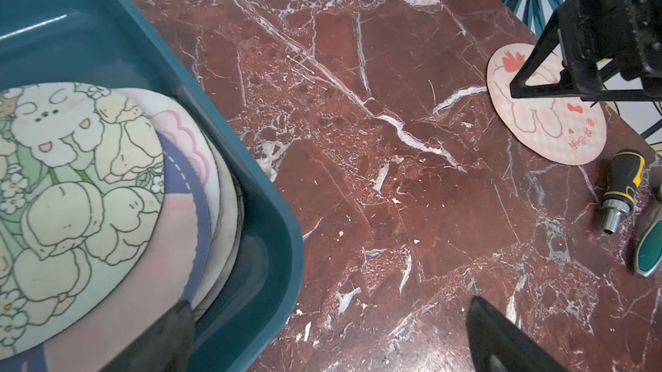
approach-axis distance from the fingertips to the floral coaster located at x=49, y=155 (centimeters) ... 11.3
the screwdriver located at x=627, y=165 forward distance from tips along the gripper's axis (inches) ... 8.9
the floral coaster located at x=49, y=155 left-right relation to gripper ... left
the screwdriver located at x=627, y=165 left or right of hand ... right
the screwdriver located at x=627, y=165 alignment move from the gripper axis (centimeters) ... 35.7 right, 7.4 down
